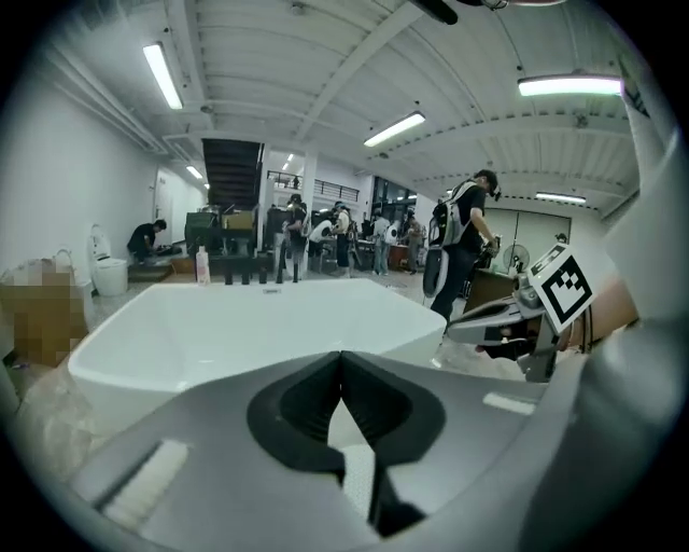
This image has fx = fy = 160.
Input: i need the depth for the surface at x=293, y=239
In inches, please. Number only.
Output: 107.6
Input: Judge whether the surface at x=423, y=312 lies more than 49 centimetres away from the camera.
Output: Yes
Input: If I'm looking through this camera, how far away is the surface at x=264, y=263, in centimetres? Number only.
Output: 314.9
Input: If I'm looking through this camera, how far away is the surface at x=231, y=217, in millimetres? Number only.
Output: 2632
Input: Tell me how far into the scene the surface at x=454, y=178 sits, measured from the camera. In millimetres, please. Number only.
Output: 3723
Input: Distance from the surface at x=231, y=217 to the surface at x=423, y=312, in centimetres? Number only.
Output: 334.1
